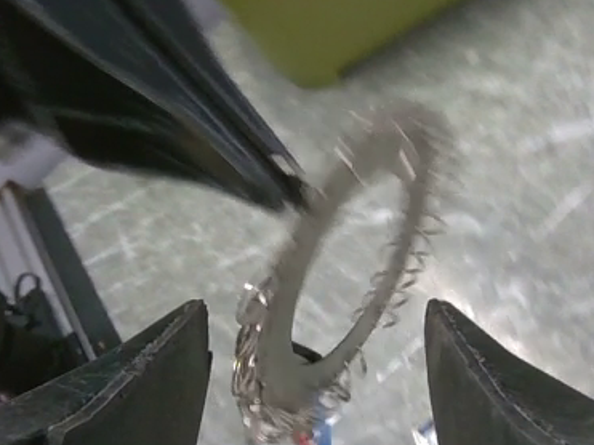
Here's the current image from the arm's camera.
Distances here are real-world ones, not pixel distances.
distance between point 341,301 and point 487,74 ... 25 cm
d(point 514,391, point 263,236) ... 52 cm
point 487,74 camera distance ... 58 cm
